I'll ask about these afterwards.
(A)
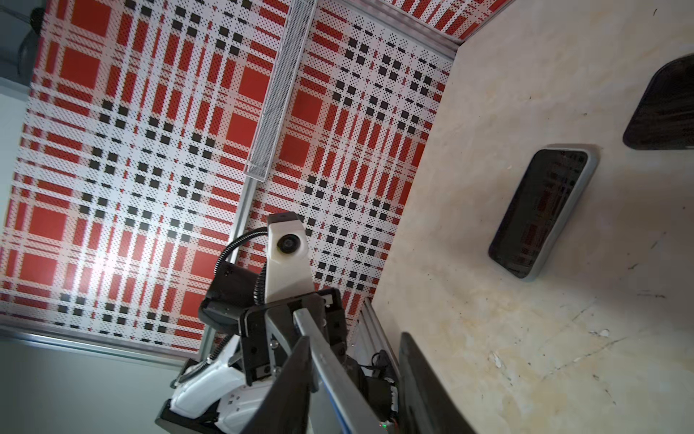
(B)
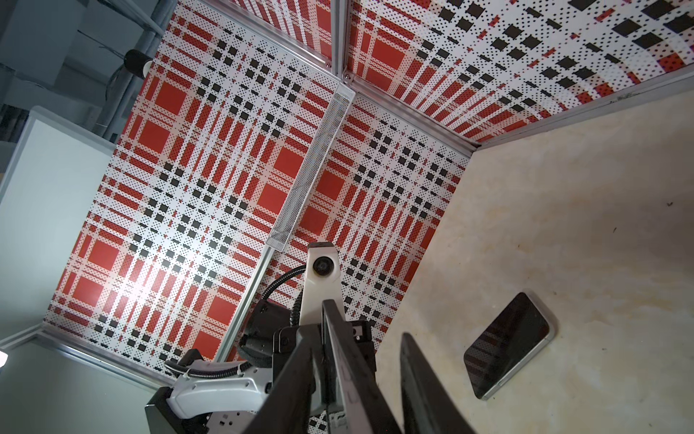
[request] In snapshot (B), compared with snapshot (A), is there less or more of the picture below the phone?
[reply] less
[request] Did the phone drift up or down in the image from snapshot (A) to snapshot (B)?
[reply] down
